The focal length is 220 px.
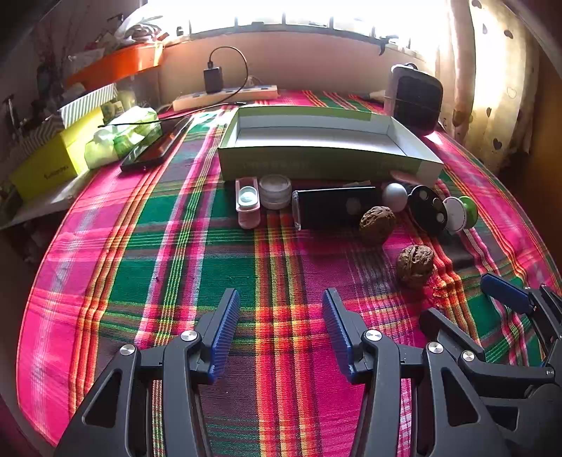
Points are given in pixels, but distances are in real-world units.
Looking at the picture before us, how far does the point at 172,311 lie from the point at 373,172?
20.9 centimetres

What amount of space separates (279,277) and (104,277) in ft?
0.461

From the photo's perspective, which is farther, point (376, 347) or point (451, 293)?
point (451, 293)

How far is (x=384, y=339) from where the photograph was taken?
7.1cm

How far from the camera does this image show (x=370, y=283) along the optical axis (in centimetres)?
13.3

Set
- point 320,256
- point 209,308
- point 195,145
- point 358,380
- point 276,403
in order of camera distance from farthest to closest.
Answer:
point 195,145 > point 320,256 > point 209,308 > point 276,403 > point 358,380

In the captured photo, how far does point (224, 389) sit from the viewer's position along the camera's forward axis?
90 millimetres

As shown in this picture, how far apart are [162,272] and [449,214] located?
248mm

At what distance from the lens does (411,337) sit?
10.6 centimetres

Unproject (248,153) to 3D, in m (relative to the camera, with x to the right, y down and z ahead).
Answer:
(-0.028, -0.075, 0.177)

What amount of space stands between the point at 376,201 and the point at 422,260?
2.46 inches

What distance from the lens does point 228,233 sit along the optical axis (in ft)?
0.525

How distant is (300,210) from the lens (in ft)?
0.496

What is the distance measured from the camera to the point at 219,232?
161 millimetres

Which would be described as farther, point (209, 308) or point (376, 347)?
point (209, 308)

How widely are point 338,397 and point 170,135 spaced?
36.3 cm

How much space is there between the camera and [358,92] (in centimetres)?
54.1

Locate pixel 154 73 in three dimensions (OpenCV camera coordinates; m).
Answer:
(-0.366, -0.479, 0.406)

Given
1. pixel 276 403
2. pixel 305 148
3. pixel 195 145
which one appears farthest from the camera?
pixel 195 145

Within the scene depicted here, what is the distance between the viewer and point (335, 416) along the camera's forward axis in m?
0.080

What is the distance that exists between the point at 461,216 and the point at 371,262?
10.6 centimetres

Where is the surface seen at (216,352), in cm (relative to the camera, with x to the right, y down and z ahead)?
(-2.4, 4.2, 7.1)
